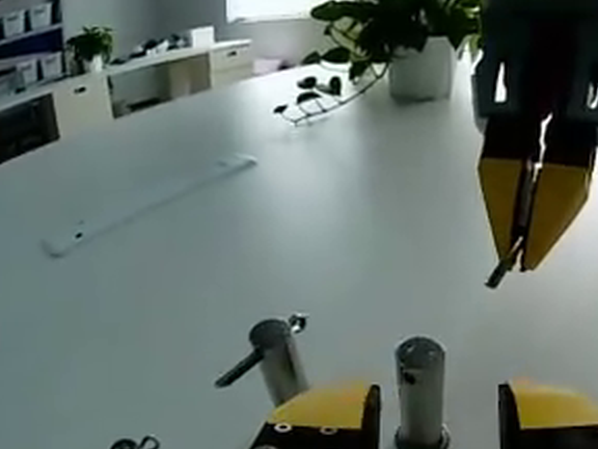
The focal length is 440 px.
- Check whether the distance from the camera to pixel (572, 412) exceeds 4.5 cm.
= Yes
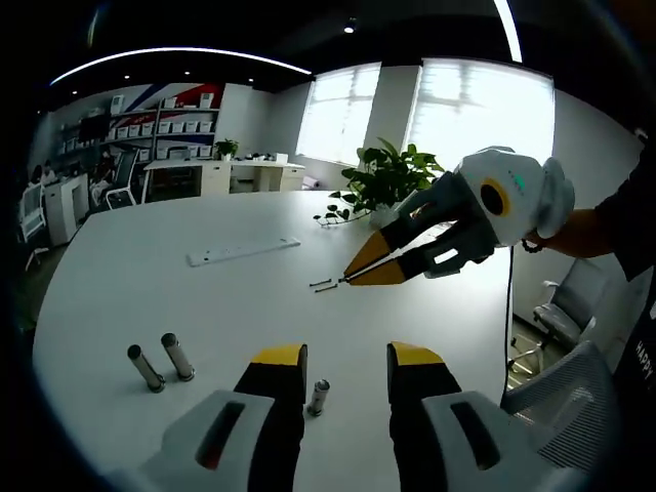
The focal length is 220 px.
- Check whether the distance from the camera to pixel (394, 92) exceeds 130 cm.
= Yes
